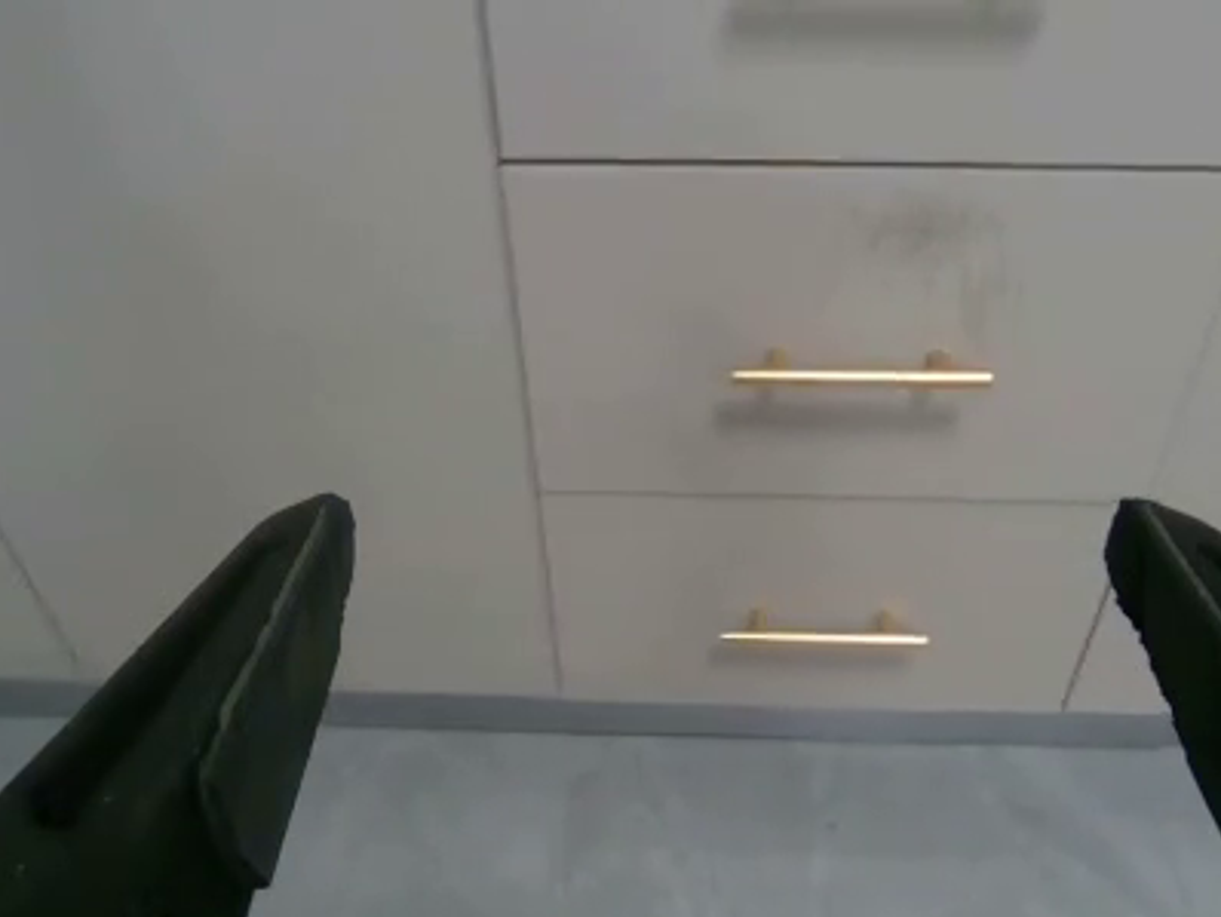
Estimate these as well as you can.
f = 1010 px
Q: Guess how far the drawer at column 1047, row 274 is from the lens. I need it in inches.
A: 23.1 inches
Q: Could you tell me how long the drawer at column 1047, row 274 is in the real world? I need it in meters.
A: 0.417 meters
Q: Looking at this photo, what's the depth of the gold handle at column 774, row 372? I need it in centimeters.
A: 63.1 centimeters
